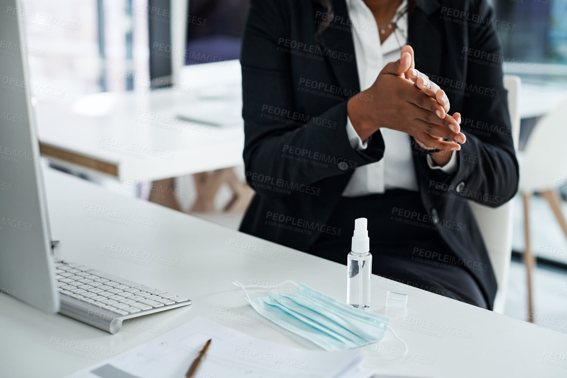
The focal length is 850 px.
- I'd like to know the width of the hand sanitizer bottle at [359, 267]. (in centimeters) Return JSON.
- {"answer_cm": 2.7}
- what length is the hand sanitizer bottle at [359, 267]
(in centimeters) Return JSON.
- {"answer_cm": 10.1}
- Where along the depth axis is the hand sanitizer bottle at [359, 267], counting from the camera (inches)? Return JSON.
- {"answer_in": 37.4}
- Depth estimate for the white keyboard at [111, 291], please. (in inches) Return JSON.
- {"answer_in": 38.4}
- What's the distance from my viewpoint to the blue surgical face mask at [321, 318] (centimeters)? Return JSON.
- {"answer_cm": 92.6}
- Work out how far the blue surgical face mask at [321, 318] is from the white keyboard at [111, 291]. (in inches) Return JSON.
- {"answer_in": 9.7}
